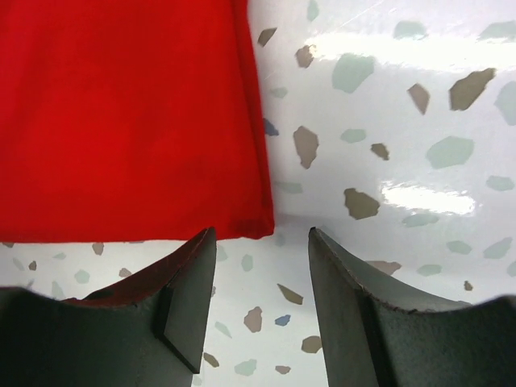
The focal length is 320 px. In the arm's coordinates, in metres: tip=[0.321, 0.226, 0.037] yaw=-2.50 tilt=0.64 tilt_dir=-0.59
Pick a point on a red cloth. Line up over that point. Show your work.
Red cloth: at (133, 135)
Going straight down, the gripper lands at: (271, 220)
Gap right in the image ≈ -0.074 m
Gap up in the image ≈ 0.044 m
Image right, in the arm's axes = (cos(yaw), sin(yaw)) = (cos(-2.50), sin(-2.50)) = (-0.801, -0.598)
Image up, in the arm's axes = (-sin(yaw), cos(yaw)) = (0.598, -0.801)
Move = gap right × image right + gap up × image up = -0.074 × (-0.801, -0.598) + 0.044 × (0.598, -0.801) = (0.086, 0.009) m
New position = tip + move = (0.321, 0.226) + (0.086, 0.009) = (0.407, 0.235) m
Distance to move = √(0.086² + 0.009²) = 0.086 m
Lined up before moving (within 0.02 m)? 0.086 ≥ 0.02, so no
